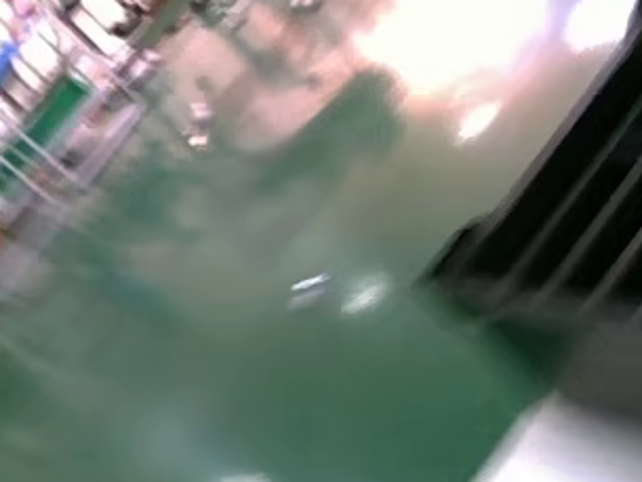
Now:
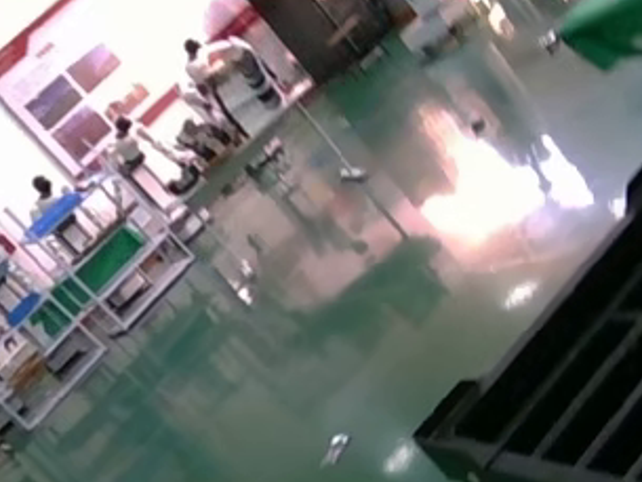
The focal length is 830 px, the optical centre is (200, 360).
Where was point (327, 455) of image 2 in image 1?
[293, 300]
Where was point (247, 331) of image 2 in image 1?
[203, 179]
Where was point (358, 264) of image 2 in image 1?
[314, 99]
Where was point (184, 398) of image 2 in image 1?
[147, 254]
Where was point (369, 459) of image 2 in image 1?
[336, 301]
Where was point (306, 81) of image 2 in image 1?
out of view
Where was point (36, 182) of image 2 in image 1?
out of view
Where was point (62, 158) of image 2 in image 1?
out of view
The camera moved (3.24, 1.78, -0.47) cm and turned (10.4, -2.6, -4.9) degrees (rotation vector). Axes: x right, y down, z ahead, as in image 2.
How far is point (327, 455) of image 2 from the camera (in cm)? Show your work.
Same point in image 1: (293, 300)
Lens distortion: small
Corrected for the turn = (293, 300) rotated by (-10.4, 2.6, 4.9) degrees = (330, 461)
Disparity in y = 461 − 455 = 6 px, too small to triangulate
Estimated depth ≈ 301.5 cm
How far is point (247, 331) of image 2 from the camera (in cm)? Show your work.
Same point in image 1: (203, 179)
Lens distortion: small
Corrected for the turn = (203, 179) rotated by (-10.4, 2.6, 4.9) degrees = (249, 335)
Disparity in y = 335 − 331 = 4 px, too small to triangulate
Estimated depth ≈ 475.6 cm
